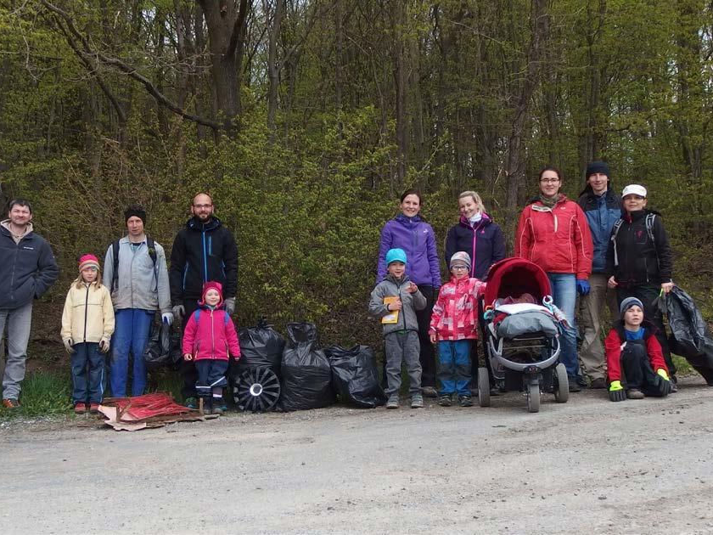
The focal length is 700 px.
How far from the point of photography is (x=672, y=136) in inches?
643

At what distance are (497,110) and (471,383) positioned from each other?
1049 centimetres

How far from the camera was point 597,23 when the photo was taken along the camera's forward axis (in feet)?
52.6

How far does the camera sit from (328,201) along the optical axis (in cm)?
938

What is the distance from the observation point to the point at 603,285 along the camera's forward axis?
27.2 ft

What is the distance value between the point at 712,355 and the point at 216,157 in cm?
682

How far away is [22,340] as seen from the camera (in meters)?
7.79

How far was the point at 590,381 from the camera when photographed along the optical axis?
817 centimetres

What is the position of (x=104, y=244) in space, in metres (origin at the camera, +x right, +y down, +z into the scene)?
(-3.31, -0.30, 9.08)

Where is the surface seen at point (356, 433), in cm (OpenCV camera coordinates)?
(0, 153, 643)

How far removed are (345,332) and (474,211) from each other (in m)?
2.45

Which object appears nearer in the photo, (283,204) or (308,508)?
(308,508)

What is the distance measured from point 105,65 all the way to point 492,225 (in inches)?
267

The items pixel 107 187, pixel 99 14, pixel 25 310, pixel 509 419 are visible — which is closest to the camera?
pixel 509 419

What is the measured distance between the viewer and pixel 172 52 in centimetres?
1722

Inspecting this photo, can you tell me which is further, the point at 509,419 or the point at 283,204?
the point at 283,204

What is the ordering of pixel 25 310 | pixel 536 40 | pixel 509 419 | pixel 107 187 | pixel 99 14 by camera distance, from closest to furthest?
1. pixel 509 419
2. pixel 25 310
3. pixel 107 187
4. pixel 536 40
5. pixel 99 14

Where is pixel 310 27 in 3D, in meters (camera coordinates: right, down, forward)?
(-1.11, -5.73, 16.59)

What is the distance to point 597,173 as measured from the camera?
8.14m

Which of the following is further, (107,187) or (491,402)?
(107,187)

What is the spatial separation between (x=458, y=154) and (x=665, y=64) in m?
6.37

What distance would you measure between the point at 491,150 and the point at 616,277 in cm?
1203

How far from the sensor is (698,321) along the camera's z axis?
7.79 meters
